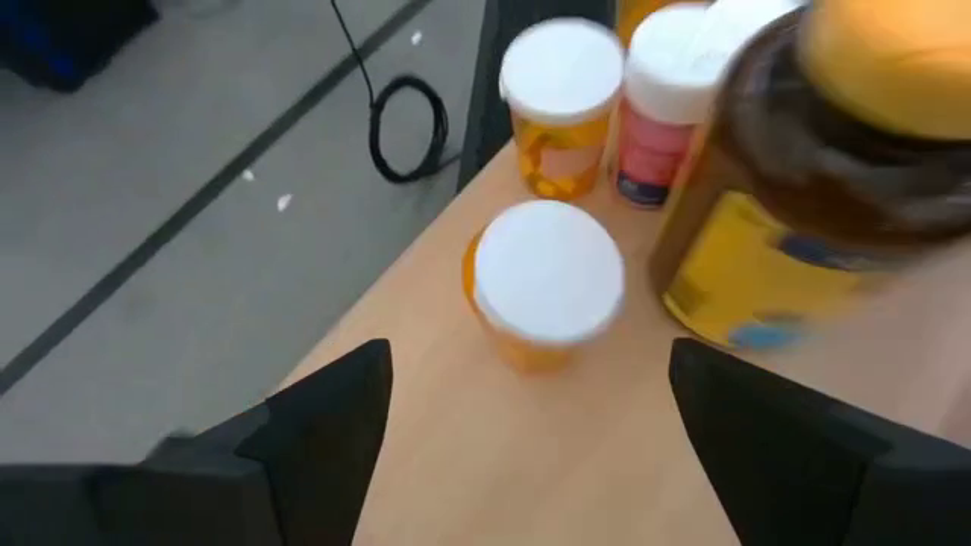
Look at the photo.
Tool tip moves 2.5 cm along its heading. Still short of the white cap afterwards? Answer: Yes
